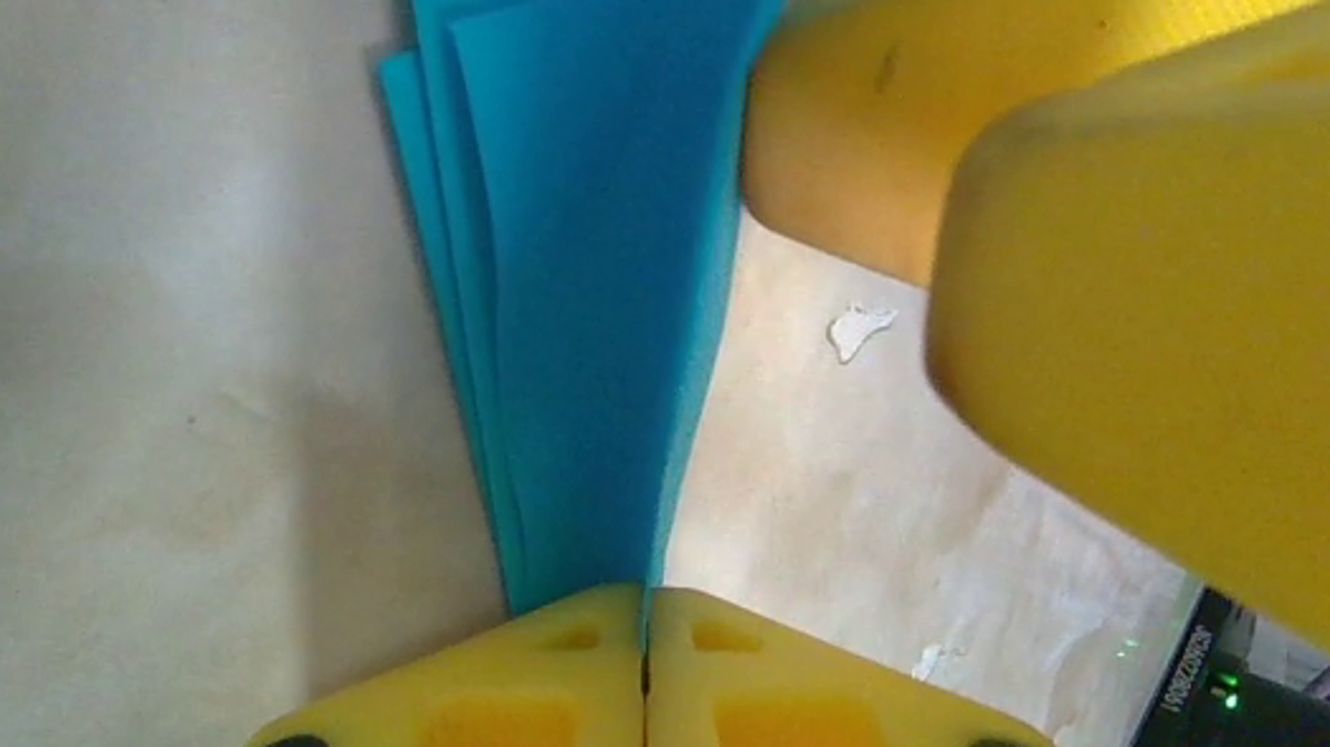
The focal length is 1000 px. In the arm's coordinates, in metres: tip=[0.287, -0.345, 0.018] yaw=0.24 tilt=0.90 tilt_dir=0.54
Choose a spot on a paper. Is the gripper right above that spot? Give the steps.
Paper: at (604, 163)
Going straight down, the gripper lands at: (605, 616)
Error right in the image ≈ -0.008 m
Error up in the image ≈ 0.045 m
Image right, in the arm's axes = (cos(yaw), sin(yaw)) = (cos(0.24), sin(0.24)) = (0.971, 0.238)
Image up, in the arm's axes = (-sin(yaw), cos(yaw)) = (-0.238, 0.971)
Move = error right × image right + error up × image up = -0.008 × (0.971, 0.238) + 0.045 × (-0.238, 0.971) = (-0.018, 0.042) m
Goal = tip + move = (0.287, -0.345) + (-0.018, 0.042) = (0.269, -0.303) m
Length of the move = √((-0.018)² + 0.042²) = 0.046 m
Lined up (within 0.02 m)? 0.046 ≥ 0.02, so no
